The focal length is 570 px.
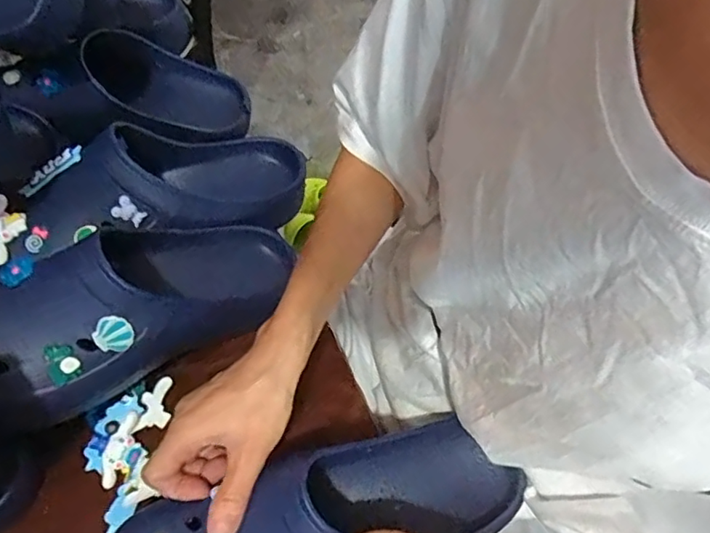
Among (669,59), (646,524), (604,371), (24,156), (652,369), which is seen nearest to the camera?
(669,59)

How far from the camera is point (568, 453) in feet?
0.93

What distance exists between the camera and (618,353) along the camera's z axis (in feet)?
0.77

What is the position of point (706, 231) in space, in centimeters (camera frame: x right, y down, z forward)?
(11.0, -1.1, 18.4)

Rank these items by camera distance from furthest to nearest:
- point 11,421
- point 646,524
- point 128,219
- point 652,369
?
1. point 128,219
2. point 11,421
3. point 646,524
4. point 652,369

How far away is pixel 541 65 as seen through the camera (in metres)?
0.24

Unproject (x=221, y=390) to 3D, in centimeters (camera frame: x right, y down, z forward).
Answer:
(-8.8, 8.2, 36.8)

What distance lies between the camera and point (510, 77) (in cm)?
26.4

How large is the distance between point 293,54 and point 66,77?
47.57 inches

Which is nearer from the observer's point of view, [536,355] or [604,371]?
[604,371]

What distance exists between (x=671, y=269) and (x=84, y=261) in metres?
0.35

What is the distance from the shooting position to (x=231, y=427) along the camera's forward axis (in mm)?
356

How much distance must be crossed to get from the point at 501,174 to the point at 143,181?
32.0 centimetres

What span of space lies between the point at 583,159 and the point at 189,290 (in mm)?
391

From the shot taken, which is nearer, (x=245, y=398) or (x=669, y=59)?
(x=669, y=59)

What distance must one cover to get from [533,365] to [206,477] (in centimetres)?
23.3

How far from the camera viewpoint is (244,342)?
1.622ft

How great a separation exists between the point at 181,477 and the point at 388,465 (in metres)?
0.15

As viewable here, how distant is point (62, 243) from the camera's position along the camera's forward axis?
469 mm

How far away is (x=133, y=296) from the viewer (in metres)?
0.39

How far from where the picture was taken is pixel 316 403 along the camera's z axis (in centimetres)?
47.1

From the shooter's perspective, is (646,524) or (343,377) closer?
(646,524)

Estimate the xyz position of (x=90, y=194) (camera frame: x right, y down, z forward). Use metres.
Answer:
(-0.227, -0.062, 0.477)
